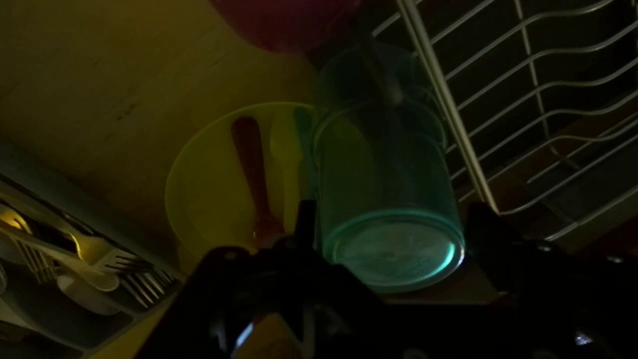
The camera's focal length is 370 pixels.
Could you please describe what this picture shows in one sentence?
A dim view shows a gripper near a teal translucent cup, with a yellow dish holding colorful utensils, a white wire rack, and a gray tray of forks and other cutlery on a wooden surface.
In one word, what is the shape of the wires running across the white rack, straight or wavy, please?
Wavy
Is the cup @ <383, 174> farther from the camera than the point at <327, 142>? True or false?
false
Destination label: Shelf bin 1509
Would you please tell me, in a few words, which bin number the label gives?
Shelf bin 1509
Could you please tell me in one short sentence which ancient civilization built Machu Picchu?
The Inca civilization built Machu Picchu.
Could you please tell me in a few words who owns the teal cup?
The photo can't tell.
